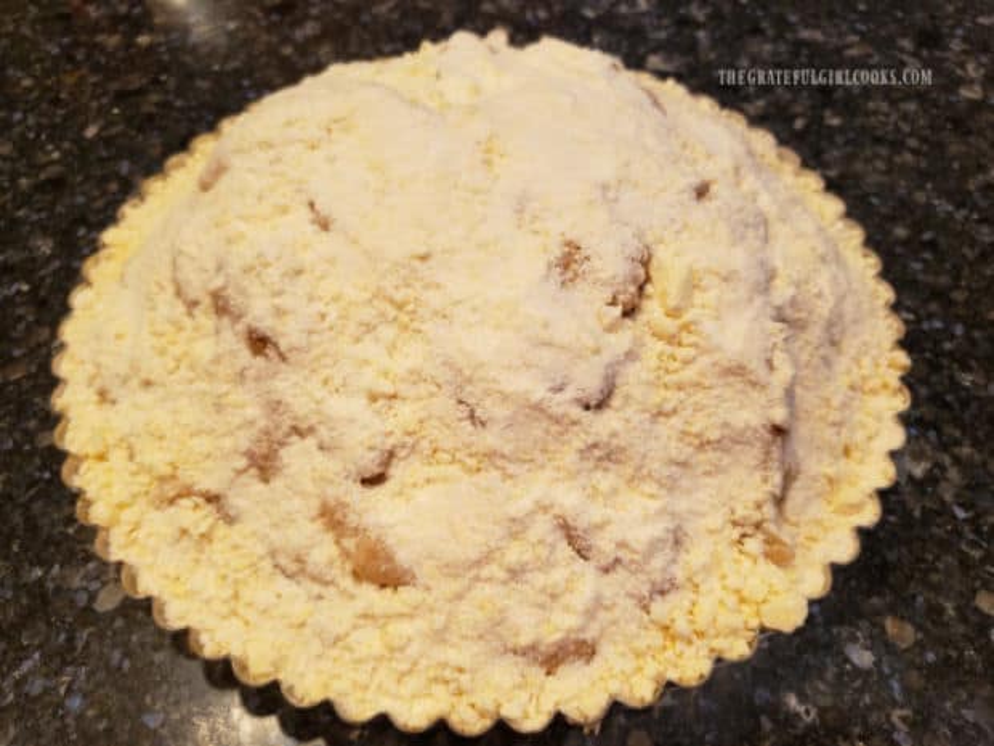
Input: Report the depth value at the tart located at (483, 385).
Output: 347 mm
Input: More than 600 mm between the camera and pixel (390, 488)? True or false?
Output: false
Input: Estimate depth: pixel (667, 175).
Output: 384 mm
Input: Estimate depth: pixel (760, 369).
Output: 364 mm
Input: How much distance separates the camera from pixel (411, 141)?
Output: 381 mm
Input: what's the real distance pixel (667, 175) to the tart located at (483, 385)
Output: 97 mm
Input: Between pixel (390, 488) and pixel (760, 369), how far is it?
Output: 118 mm
